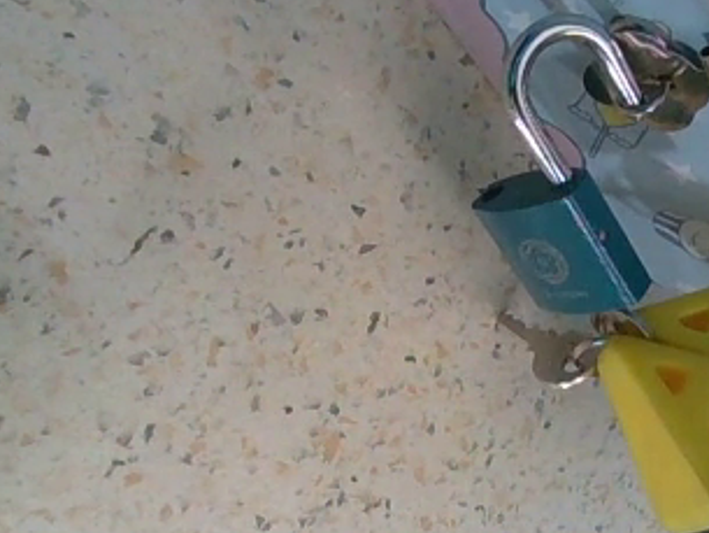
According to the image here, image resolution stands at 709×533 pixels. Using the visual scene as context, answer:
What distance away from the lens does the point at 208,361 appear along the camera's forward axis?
0.155 metres

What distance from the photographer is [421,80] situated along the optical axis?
17.1 centimetres

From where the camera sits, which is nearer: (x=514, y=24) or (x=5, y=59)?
(x=5, y=59)

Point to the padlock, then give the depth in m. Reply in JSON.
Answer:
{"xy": [561, 247], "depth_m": 0.146}

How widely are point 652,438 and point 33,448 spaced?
0.329 ft

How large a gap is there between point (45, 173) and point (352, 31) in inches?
2.24

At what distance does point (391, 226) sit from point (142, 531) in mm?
68

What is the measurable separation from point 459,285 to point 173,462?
6.6cm

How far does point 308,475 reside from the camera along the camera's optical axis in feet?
0.559

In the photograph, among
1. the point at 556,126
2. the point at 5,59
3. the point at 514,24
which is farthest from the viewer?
the point at 556,126

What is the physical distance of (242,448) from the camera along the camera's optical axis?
0.529ft

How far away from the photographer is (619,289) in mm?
146

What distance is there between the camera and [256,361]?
160 mm

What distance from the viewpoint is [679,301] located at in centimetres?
15.8

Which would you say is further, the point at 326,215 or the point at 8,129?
the point at 326,215

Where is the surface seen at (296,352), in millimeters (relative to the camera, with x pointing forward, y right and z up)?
(165, -10, -15)

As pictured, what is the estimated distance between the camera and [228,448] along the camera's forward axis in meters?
0.159

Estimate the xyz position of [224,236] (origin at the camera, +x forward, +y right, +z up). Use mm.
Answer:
(153, -21, 5)
